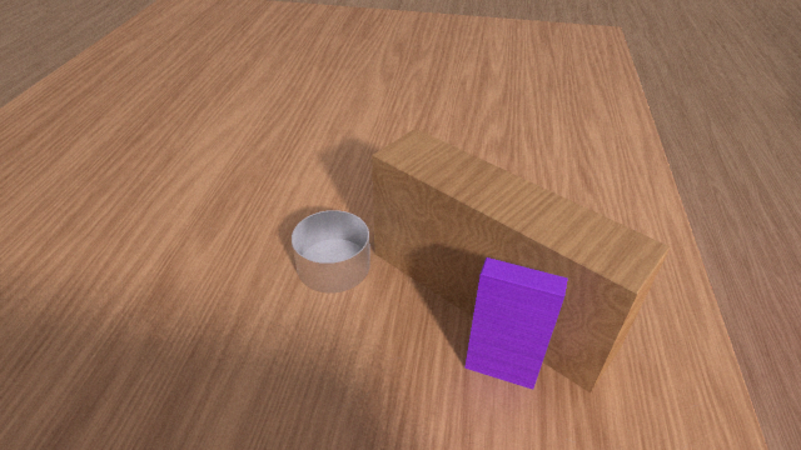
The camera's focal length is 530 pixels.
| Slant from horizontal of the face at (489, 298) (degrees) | 90 degrees |
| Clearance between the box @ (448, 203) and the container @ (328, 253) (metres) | 0.007 meters |
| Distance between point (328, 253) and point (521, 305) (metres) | 0.224 meters |
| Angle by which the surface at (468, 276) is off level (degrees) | 90 degrees |
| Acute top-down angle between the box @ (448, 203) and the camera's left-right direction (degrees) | 41 degrees |
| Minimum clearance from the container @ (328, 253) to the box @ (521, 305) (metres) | 0.122 meters |
